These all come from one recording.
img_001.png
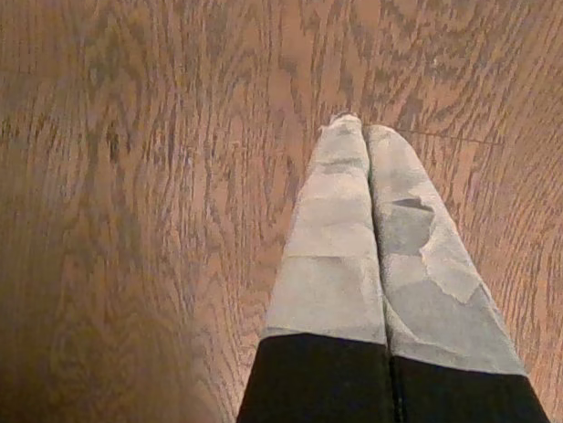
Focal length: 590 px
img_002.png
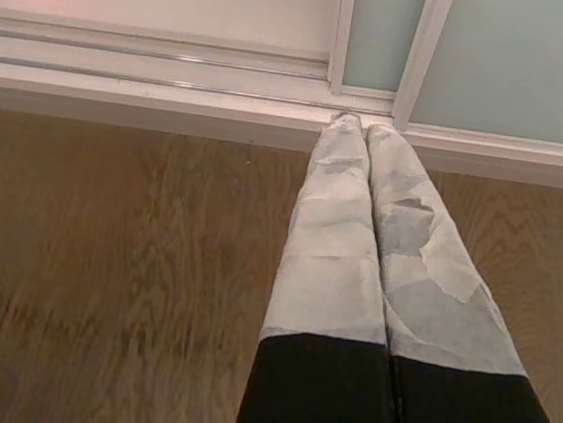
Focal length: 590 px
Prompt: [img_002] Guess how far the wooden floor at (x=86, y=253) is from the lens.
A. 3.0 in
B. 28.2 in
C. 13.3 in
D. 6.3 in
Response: B

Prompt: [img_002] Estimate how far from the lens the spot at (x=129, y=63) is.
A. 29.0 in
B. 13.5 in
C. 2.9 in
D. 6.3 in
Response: A

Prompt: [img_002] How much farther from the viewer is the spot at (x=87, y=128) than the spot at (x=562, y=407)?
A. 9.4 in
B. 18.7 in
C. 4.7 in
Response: C

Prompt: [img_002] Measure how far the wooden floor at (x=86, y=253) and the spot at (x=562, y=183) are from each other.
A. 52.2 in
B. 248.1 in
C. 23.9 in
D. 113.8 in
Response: C

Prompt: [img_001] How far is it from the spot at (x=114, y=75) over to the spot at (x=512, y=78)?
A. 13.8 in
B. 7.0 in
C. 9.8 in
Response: A

